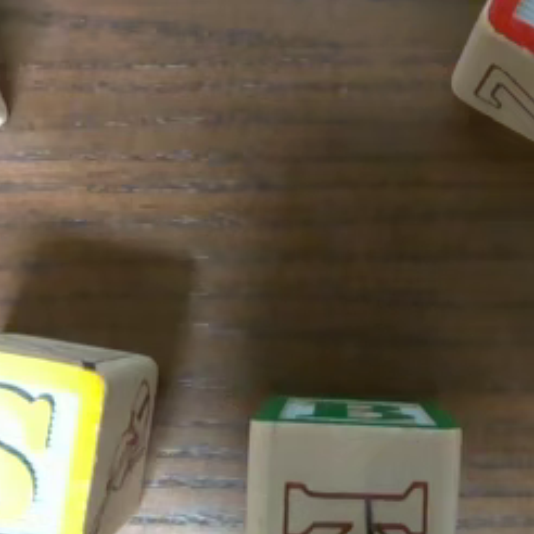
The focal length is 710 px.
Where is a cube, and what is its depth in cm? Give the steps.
Pixel: (344, 454)
Edge pixels: (248, 511), (454, 521)
Size in pixels = sqrt((454 - 248)^2 + (521 - 511)^2) = 206 px
True size ≈ 2.9 cm
Distance = focal length * true size / size in pixels = 710 * 2.9 / 206 = 10.0 cm
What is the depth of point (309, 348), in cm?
12.8
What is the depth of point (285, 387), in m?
0.128
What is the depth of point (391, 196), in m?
0.127
